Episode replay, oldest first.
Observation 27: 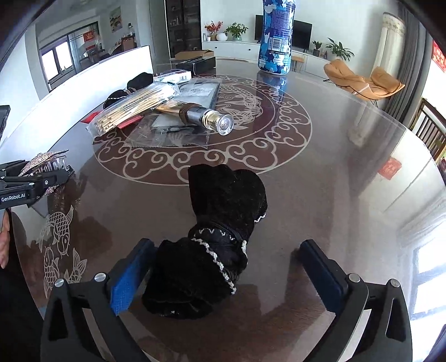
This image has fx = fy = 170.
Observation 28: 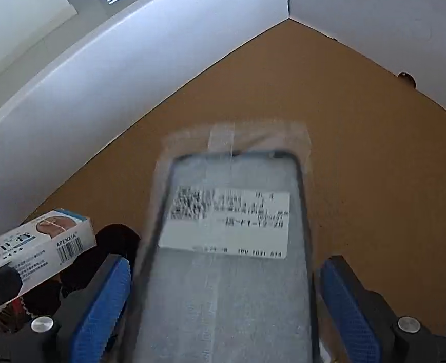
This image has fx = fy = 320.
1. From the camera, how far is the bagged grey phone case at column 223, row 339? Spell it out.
One hundred millimetres.
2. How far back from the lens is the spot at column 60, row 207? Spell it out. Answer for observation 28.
Two hundred forty-three millimetres.
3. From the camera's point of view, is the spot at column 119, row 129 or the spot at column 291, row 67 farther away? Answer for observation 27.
The spot at column 291, row 67.
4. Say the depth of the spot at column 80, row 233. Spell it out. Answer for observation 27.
One hundred seventeen millimetres.
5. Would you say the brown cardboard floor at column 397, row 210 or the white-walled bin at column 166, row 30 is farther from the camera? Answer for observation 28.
The white-walled bin.
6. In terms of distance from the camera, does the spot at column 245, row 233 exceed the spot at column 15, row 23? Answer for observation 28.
No.
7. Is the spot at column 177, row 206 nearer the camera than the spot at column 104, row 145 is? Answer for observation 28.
Yes.
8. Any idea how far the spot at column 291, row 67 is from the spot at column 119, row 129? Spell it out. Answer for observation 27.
Two thousand seven hundred fifty-four millimetres.
